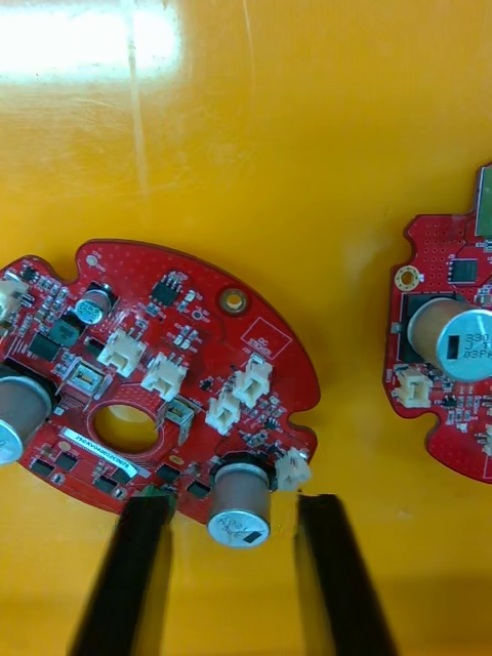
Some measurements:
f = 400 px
What's the camera depth reading for the point at column 356, row 403 in mm?
117
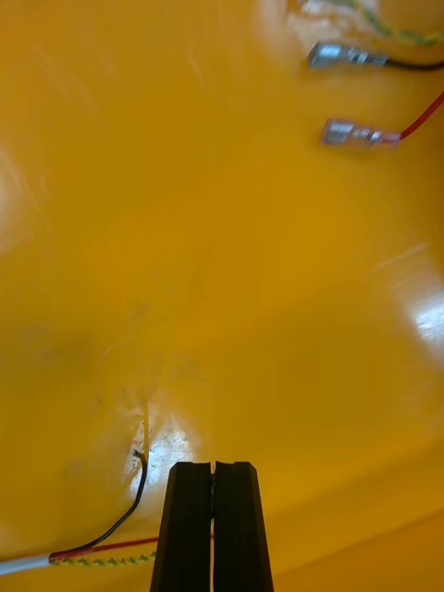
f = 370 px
What's the camera depth reading for the point at column 183, row 260 in mm?
124
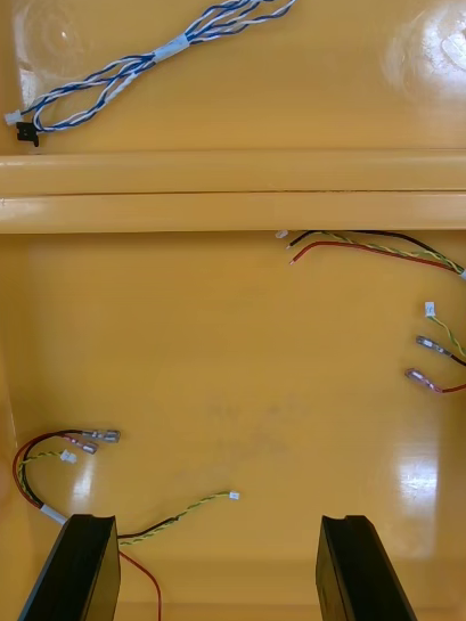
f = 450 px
What's the camera depth reading for the point at column 408, row 457 in mm?
286
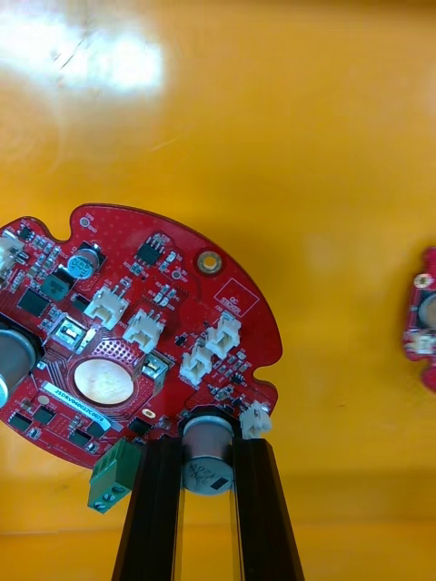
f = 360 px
What's the camera depth reading for the point at column 195, row 14 in mm?
115
